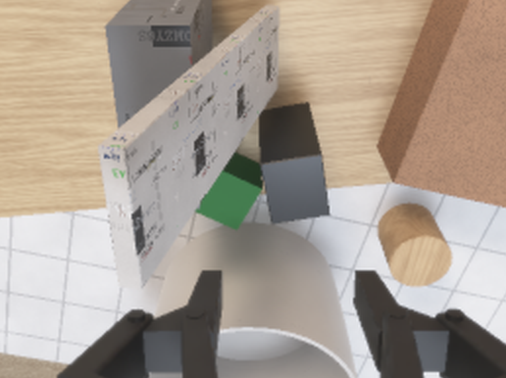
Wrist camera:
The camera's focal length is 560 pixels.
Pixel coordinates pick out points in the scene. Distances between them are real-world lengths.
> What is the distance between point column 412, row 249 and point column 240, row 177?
14.8 cm.
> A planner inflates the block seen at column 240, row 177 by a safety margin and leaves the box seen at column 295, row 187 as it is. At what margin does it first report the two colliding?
0.6 cm.
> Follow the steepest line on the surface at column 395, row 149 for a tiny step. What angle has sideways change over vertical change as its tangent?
1°.
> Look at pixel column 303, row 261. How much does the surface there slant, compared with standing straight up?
2°.
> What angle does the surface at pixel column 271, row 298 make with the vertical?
0°.
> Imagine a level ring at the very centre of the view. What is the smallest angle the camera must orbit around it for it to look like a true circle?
29°.
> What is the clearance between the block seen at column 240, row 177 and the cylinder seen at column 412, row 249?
11.6 cm.
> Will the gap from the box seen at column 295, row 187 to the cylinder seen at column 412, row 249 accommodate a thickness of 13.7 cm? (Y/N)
N.
